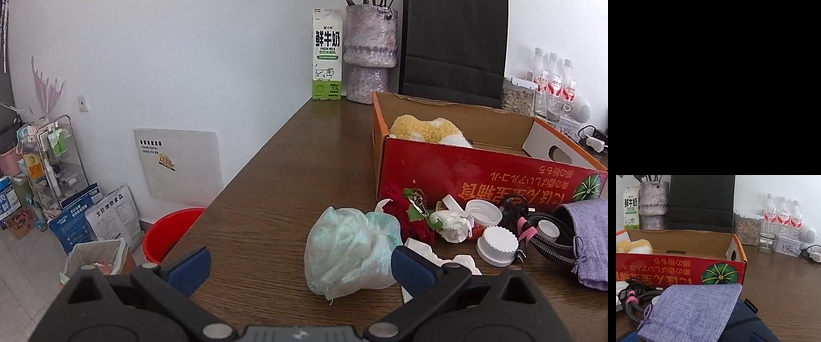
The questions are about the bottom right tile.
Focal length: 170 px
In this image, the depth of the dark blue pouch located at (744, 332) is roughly 6.8in.
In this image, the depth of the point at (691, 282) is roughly 10.8in.
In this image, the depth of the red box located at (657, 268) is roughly 10.5in.
